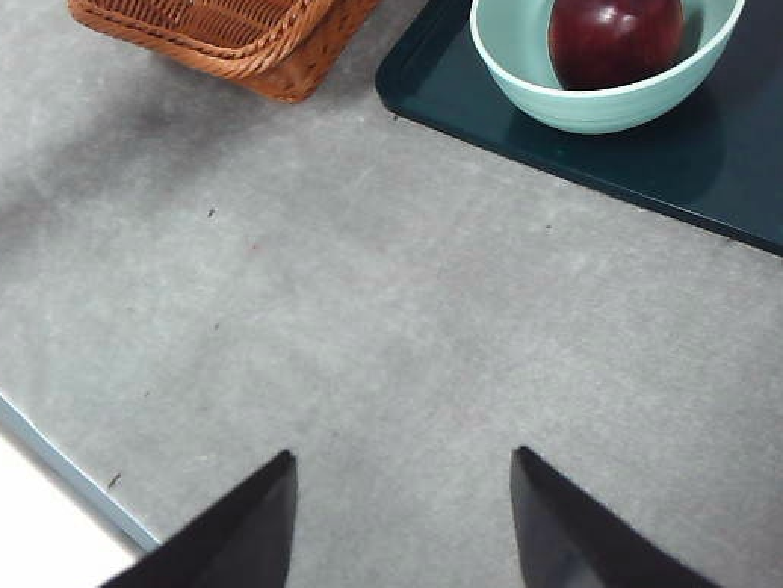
Input: From the middle of the image, which direction, right or left, should a sideways sweep go so that it reaches the border having never met the dark maroon plum located at (615, 18)?
Output: left
Input: To reach the pale green bowl located at (572, 103) from the image centre, should the gripper move away from or towards the image's left edge?
Output: away from
